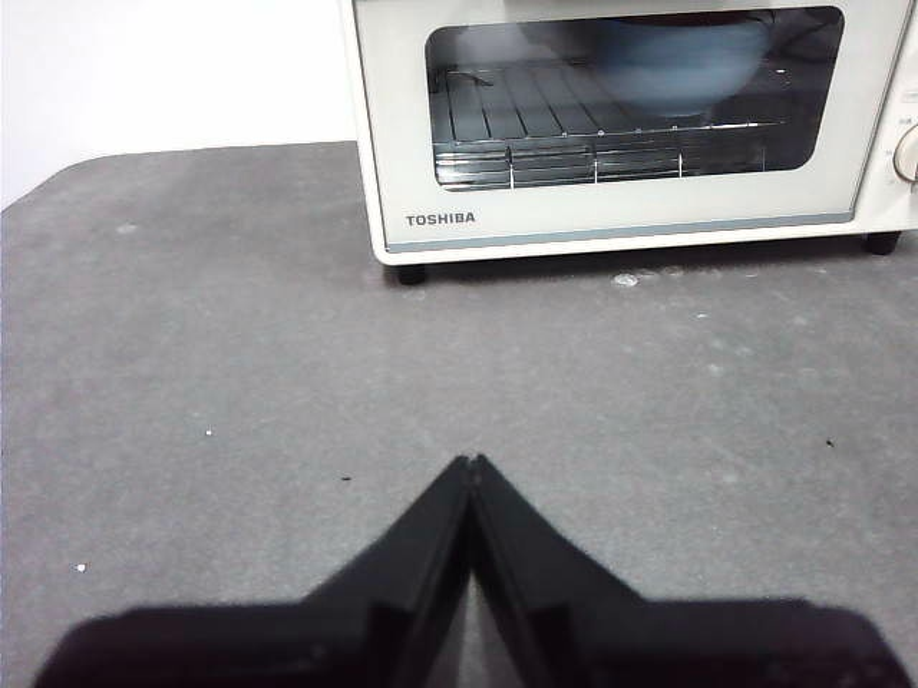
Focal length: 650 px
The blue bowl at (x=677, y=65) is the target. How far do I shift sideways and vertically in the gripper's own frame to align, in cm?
Right: 11.1 cm; up: 8.9 cm
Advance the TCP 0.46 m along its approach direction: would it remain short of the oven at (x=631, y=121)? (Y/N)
N
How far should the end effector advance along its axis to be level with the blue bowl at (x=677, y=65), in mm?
278 mm
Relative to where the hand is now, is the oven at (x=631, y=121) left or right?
Right
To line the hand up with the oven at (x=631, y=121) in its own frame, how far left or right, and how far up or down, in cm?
Right: 9.0 cm; up: 6.0 cm
